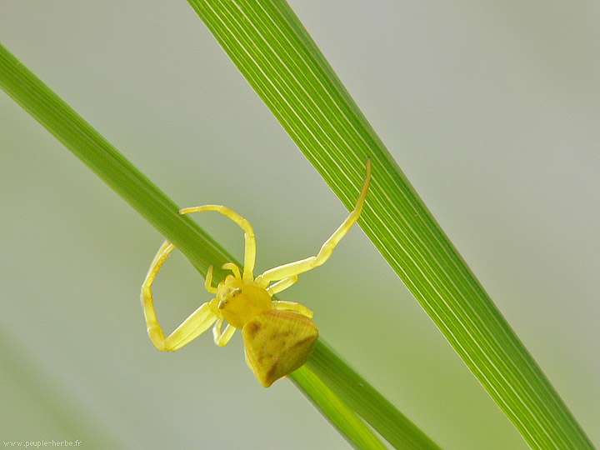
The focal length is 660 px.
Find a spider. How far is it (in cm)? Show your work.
Location: (252, 303)
Edges: (153, 343), (362, 208)
Apparent span = √((362 - 153)² + (343 - 208)²) = 249 px
True span ≈ 1.5 cm
Distance from the camera = focal length · true span / apparent span = 660 · 1.5 / 249 = 4.0 cm
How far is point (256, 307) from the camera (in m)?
0.040
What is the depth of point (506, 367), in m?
0.030
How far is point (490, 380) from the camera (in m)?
0.031
